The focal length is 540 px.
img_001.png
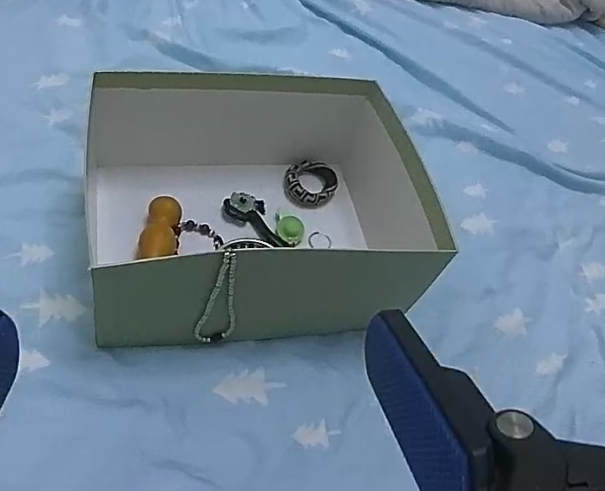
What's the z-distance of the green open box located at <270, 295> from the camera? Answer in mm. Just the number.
352

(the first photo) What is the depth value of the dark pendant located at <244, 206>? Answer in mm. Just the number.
460

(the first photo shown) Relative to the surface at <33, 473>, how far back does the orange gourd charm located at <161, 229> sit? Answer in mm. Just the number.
116

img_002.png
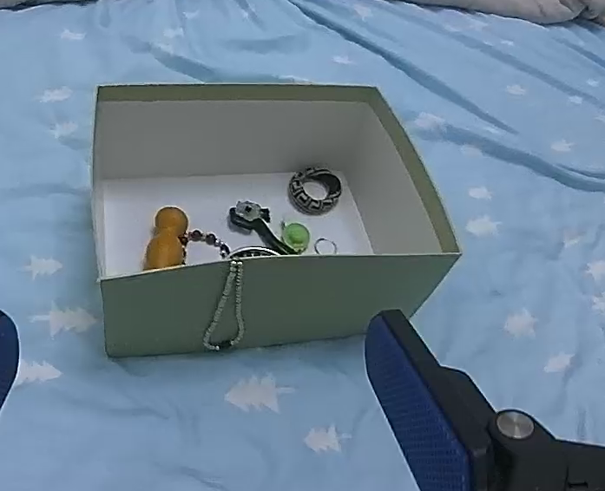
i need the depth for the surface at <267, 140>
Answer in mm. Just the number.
473

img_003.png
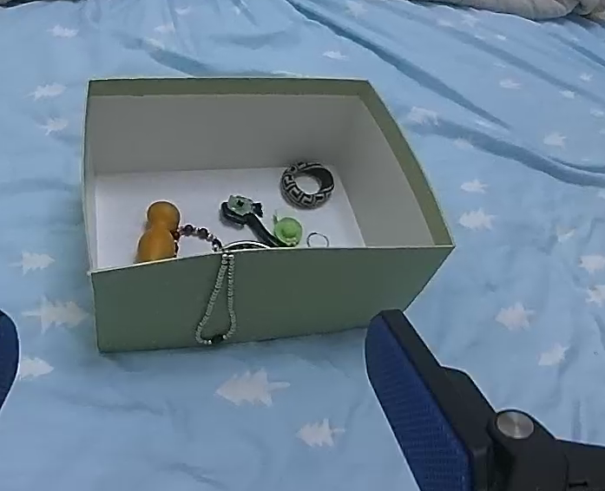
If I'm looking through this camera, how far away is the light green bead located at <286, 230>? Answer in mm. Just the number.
466

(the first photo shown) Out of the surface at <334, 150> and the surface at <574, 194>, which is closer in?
surface at <334, 150>

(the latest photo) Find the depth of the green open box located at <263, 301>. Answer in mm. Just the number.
356

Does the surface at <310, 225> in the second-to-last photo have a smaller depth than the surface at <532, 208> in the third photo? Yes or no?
Yes.

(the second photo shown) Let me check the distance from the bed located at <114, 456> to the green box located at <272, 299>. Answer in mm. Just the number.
150

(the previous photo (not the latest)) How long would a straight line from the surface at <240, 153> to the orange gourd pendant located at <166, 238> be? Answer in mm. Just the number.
111

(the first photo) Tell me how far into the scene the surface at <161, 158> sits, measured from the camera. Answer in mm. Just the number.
460

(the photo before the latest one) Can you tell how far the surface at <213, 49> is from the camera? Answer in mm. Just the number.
620

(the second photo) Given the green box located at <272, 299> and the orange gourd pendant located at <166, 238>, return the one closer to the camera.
green box

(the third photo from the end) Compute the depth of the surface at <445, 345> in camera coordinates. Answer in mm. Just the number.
439

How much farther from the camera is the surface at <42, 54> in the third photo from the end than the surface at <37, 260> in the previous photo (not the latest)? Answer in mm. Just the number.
137

